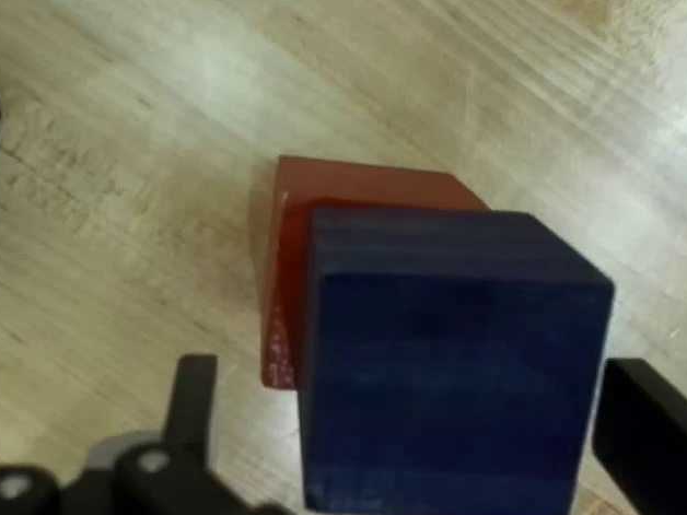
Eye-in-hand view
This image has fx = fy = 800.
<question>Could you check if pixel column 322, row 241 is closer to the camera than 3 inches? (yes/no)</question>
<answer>no</answer>
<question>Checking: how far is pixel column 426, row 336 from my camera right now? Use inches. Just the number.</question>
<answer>5.5</answer>
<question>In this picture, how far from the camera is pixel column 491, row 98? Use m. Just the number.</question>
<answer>0.229</answer>
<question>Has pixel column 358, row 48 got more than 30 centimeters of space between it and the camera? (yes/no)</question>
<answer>no</answer>
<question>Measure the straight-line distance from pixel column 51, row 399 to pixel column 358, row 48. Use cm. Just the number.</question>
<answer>14.0</answer>
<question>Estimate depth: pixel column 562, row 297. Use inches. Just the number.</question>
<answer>5.5</answer>
